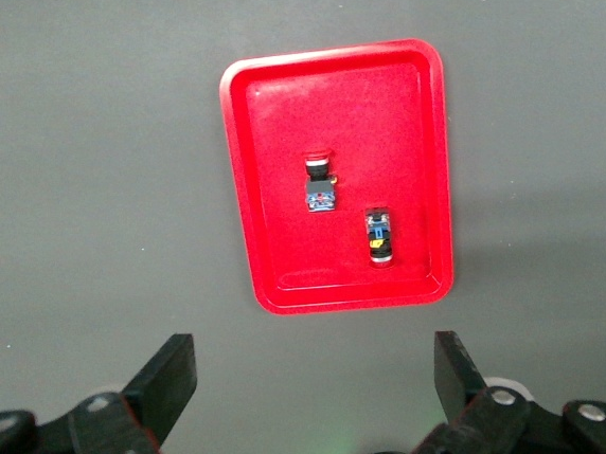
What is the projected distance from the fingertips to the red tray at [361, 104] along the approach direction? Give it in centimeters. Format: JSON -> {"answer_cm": 36.1}
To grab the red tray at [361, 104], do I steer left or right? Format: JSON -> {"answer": "right"}
